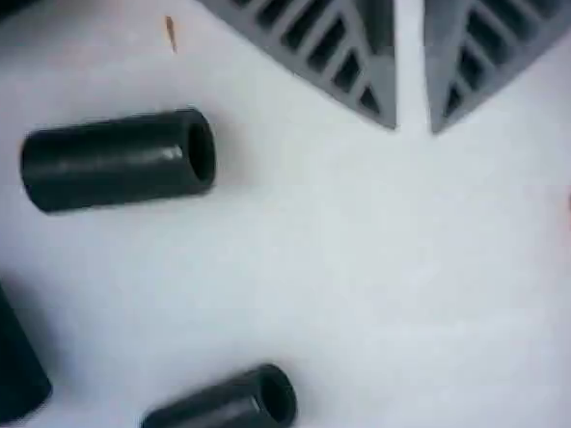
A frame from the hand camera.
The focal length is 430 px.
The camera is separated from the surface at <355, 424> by 17 cm.
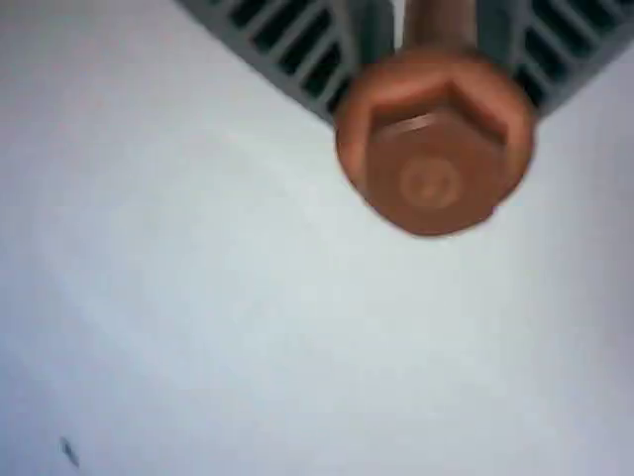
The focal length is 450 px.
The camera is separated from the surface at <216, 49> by 22 cm.
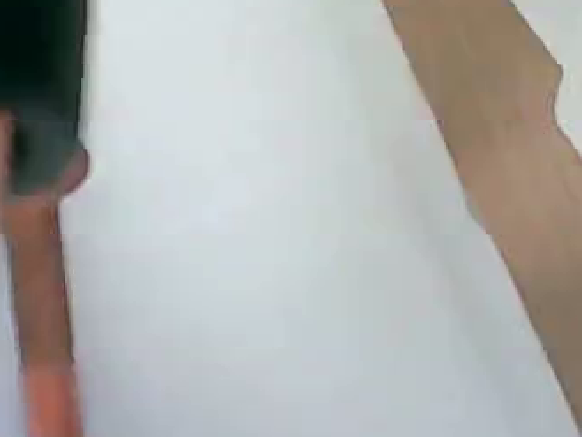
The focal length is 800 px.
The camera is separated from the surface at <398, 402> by 27 cm.
